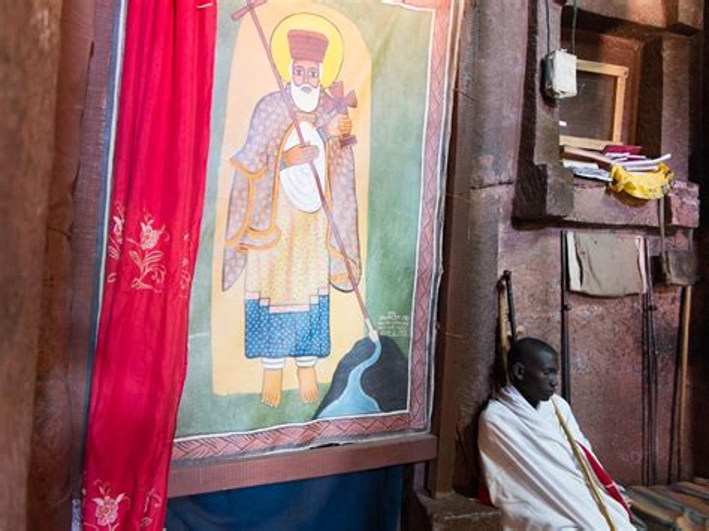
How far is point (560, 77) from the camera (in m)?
3.66
